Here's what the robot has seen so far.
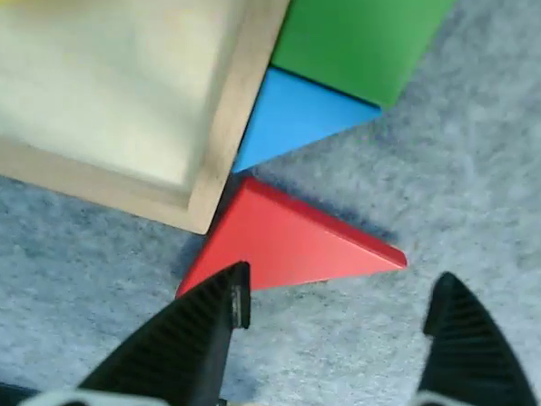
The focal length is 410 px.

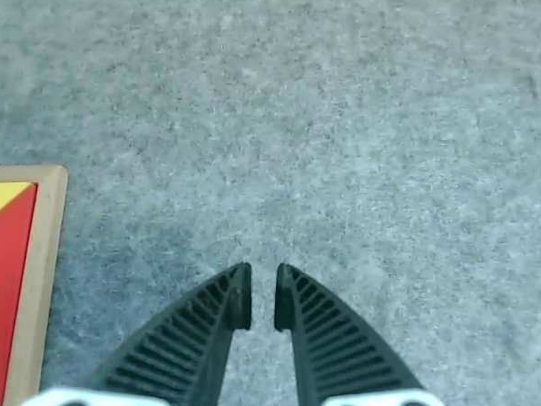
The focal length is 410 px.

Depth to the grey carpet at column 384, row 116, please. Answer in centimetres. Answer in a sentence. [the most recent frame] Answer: The camera is separated from the grey carpet at column 384, row 116 by 21.8 cm.
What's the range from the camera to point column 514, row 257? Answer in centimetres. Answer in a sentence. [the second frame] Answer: The camera is separated from point column 514, row 257 by 19.1 cm.
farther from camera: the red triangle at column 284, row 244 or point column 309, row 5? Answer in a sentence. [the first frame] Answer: Checking the red triangle at column 284, row 244 against point column 309, row 5, the farther from the camera turns out to be the red triangle at column 284, row 244.
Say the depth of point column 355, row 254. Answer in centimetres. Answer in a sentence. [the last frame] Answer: Seen from the camera, point column 355, row 254 lies at a depth of 19.3 cm.
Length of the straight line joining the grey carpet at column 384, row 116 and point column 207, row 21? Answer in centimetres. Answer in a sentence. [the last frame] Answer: In the real scene, the grey carpet at column 384, row 116 and point column 207, row 21 are separated by 11.6 cm, point to point.
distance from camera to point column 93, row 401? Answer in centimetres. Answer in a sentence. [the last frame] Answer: The z-distance from the camera to point column 93, row 401 is 7.3 cm.
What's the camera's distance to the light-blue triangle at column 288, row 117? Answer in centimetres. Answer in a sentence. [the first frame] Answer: The estimated depth of the light-blue triangle at column 288, row 117 from the camera is 11.7 cm.
